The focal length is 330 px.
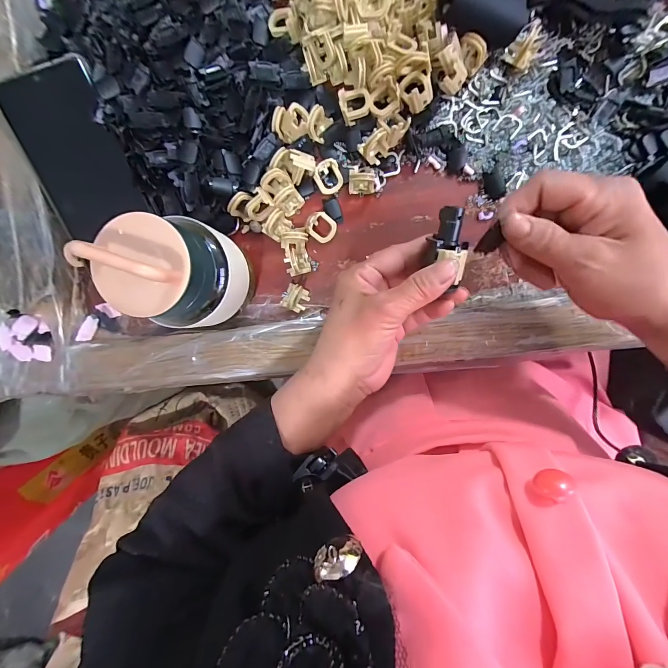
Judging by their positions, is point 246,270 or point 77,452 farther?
point 77,452

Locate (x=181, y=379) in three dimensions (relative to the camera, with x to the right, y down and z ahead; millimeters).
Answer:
(-132, 39, 288)

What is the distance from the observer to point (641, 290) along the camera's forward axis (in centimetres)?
17.5

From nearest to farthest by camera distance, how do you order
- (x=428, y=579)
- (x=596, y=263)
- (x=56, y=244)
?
1. (x=428, y=579)
2. (x=596, y=263)
3. (x=56, y=244)

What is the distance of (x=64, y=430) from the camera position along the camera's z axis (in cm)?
49.8

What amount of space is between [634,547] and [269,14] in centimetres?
40.6

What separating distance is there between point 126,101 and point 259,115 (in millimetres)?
99

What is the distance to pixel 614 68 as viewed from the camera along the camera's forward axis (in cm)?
25.4

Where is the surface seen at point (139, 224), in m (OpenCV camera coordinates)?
(-0.111, -0.063, 0.190)

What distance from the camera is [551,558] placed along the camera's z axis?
117 mm

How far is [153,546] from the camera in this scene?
0.683 feet

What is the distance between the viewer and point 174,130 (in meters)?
0.255

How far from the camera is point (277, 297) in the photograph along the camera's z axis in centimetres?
30.0

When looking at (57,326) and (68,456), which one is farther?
(68,456)

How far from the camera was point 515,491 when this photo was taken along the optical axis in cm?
13.6

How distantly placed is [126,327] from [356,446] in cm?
23.5

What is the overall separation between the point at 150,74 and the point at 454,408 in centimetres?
35.5

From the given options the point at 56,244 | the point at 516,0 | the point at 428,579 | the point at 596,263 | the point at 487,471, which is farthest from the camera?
the point at 56,244

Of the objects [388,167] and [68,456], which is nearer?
[388,167]

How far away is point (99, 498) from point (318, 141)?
736 millimetres

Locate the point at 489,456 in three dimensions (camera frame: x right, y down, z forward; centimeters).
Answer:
(7.3, 5.7, 15.6)

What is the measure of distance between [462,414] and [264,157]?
262mm

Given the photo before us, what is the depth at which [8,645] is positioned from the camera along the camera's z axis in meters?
1.180
